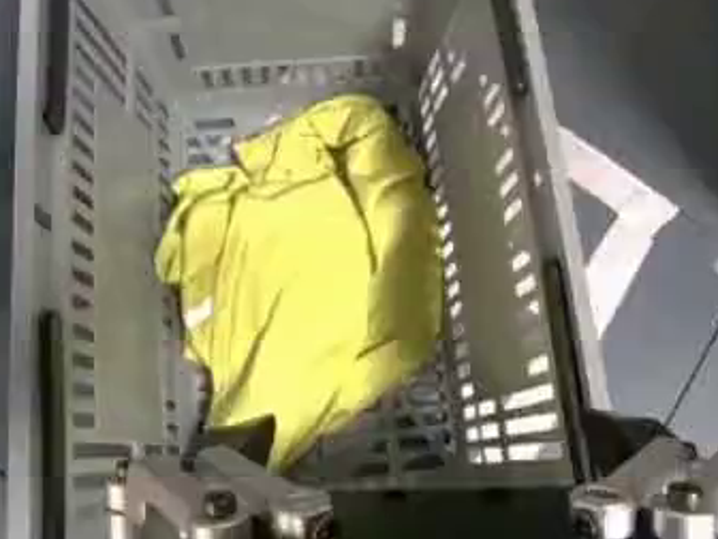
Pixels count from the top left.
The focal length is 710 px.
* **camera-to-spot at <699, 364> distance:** 64 centimetres
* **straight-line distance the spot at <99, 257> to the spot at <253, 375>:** 14 centimetres
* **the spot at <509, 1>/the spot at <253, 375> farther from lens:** the spot at <253, 375>
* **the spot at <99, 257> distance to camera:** 45 centimetres
